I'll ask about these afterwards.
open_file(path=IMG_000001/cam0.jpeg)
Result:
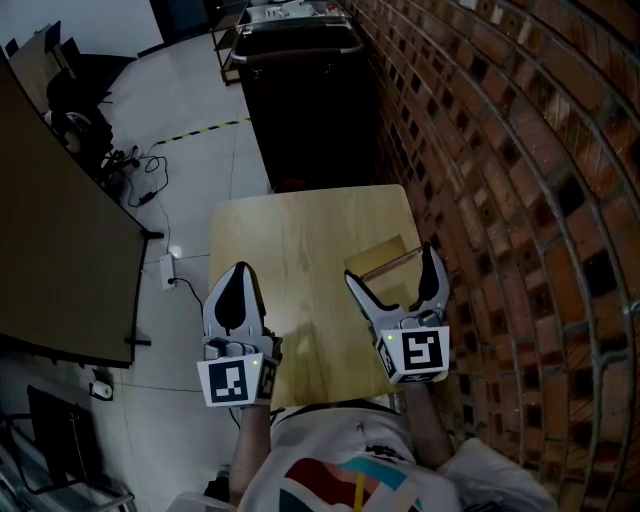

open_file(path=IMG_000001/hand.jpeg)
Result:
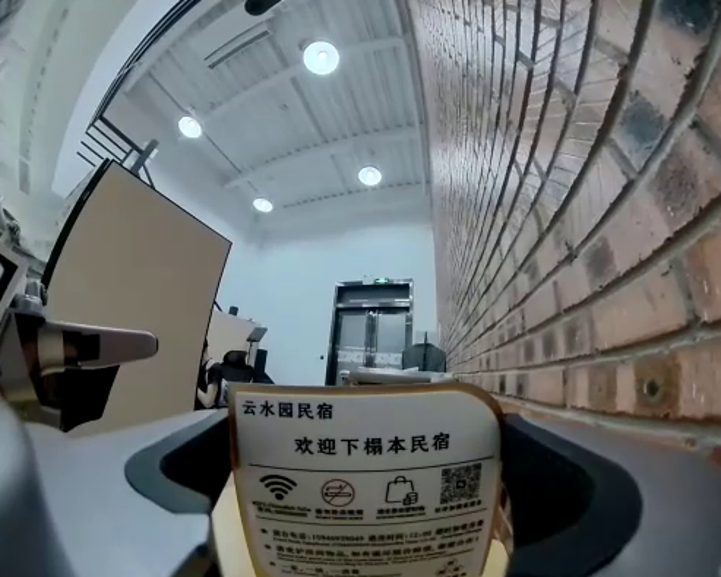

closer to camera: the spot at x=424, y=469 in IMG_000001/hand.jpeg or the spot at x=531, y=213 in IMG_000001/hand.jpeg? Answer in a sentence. Between the spot at x=424, y=469 in IMG_000001/hand.jpeg and the spot at x=531, y=213 in IMG_000001/hand.jpeg, the one that comes first in depth is the spot at x=424, y=469 in IMG_000001/hand.jpeg.
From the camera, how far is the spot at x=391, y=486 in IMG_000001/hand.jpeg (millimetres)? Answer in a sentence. Looking through the camera, the spot at x=391, y=486 in IMG_000001/hand.jpeg is about 66 mm away.
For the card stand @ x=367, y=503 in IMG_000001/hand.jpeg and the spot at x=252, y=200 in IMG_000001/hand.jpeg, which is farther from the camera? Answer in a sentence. Comparing the spot at x=252, y=200 in IMG_000001/hand.jpeg and the card stand @ x=367, y=503 in IMG_000001/hand.jpeg, the more distant object is the spot at x=252, y=200 in IMG_000001/hand.jpeg.
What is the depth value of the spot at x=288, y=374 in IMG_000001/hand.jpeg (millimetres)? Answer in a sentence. Relative to the camera, the spot at x=288, y=374 in IMG_000001/hand.jpeg sits at a depth of 4562 mm.
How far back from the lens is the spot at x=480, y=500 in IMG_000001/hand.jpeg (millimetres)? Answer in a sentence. The spot at x=480, y=500 in IMG_000001/hand.jpeg lies at roughly 60 mm from the camera.
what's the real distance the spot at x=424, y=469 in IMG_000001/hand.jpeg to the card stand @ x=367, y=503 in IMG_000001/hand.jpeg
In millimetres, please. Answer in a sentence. A straight line from the spot at x=424, y=469 in IMG_000001/hand.jpeg to the card stand @ x=367, y=503 in IMG_000001/hand.jpeg would be 27 mm long.
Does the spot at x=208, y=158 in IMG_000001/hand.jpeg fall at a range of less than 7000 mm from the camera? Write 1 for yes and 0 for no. 1
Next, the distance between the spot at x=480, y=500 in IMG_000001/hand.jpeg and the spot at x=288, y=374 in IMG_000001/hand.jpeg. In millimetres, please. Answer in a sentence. The 3D distance between the spot at x=480, y=500 in IMG_000001/hand.jpeg and the spot at x=288, y=374 in IMG_000001/hand.jpeg comes to 5127 mm.
